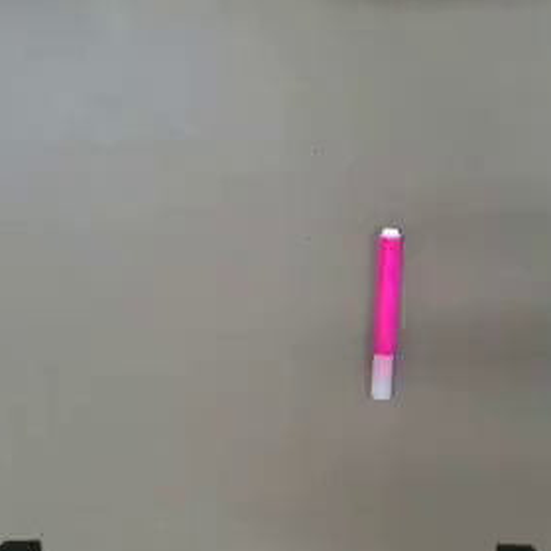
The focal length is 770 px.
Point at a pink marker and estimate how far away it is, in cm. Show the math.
Position in the image: (388, 315)
Edge pixels: (383, 398), (390, 229)
Apparent size = sqrt((390 - 383)^2 + (398 - 229)^2) = 169 px
Real size ≈ 13.2 cm
Distance from the camera = focal length * real size / apparent size = 770 * 13.2 / 169 = 60.1 cm
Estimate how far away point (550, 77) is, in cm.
55.6
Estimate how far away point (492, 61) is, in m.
0.554
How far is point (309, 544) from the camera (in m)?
0.633
